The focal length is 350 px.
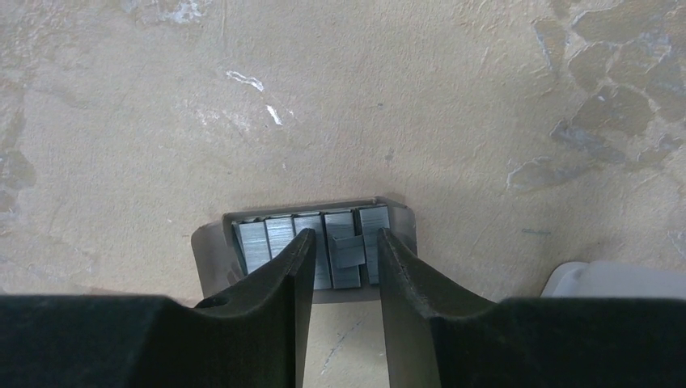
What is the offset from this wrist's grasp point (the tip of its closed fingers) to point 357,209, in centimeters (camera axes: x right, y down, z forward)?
(0.5, -1.1, 0.5)

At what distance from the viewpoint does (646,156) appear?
14.5 centimetres

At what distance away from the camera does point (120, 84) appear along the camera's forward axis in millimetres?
154

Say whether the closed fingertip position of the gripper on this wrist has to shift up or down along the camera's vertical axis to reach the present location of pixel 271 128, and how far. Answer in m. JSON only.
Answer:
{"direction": "up", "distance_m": 0.047}

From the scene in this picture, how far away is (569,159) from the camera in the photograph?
147 millimetres

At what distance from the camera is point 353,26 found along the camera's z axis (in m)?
0.143

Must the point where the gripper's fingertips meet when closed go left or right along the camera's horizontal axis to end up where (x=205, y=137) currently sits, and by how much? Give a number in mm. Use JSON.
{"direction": "left", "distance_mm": 63}

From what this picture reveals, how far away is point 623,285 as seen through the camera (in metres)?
0.124

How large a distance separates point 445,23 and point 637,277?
0.118 m

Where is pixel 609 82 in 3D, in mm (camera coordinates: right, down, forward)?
(105, -47, 140)

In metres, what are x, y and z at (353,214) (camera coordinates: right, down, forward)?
(0.002, 0.006, 0.155)

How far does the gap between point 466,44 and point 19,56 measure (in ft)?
0.638

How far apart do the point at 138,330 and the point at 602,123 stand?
0.172 meters

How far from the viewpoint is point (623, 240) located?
5.99 inches

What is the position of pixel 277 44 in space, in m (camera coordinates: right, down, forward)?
(-0.030, -0.065, 0.146)

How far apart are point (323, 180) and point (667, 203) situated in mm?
148

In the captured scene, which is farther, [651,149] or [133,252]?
[133,252]

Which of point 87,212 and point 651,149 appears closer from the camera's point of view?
point 651,149

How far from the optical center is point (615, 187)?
148 millimetres

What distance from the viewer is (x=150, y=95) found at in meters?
0.154

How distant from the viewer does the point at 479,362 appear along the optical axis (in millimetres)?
41

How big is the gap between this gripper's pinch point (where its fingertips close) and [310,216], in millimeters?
19

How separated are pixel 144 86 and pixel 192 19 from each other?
0.036m

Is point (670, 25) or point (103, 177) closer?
point (670, 25)

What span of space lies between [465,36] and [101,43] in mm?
155
